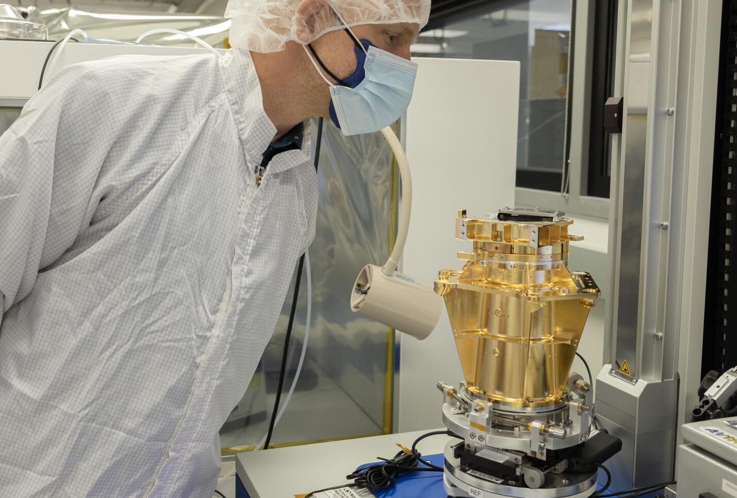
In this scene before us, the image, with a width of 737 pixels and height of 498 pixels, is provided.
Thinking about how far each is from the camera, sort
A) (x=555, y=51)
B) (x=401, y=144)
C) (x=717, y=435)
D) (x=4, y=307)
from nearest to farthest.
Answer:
(x=717, y=435)
(x=4, y=307)
(x=401, y=144)
(x=555, y=51)

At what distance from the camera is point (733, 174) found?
1.02 m

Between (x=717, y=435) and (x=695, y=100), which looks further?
(x=695, y=100)

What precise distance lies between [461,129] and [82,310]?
0.98 m

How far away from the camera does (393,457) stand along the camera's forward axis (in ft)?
4.06

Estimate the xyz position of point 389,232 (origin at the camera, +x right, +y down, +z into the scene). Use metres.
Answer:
(0.05, -0.04, 1.64)

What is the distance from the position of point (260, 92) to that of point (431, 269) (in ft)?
2.43

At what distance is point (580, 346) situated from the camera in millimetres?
2149

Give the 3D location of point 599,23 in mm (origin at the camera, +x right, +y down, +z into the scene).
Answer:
(743, -726, 2365)

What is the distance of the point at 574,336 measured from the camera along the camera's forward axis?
104cm

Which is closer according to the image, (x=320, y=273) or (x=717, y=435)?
(x=717, y=435)

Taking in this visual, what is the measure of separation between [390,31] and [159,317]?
53cm

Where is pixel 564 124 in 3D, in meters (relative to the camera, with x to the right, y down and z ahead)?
(0.69, -0.44, 2.59)

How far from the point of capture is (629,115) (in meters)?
1.10

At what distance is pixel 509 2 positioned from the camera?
299 cm

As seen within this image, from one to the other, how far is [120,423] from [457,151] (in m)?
0.98

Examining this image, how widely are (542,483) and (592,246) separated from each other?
122 centimetres

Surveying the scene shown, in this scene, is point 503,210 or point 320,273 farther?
point 320,273

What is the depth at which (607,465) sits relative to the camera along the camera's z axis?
1.14 m

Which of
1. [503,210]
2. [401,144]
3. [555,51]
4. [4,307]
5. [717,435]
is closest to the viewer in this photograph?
[717,435]

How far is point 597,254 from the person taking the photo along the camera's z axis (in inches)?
77.9

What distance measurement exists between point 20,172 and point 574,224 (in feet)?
6.16

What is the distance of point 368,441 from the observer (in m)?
1.32
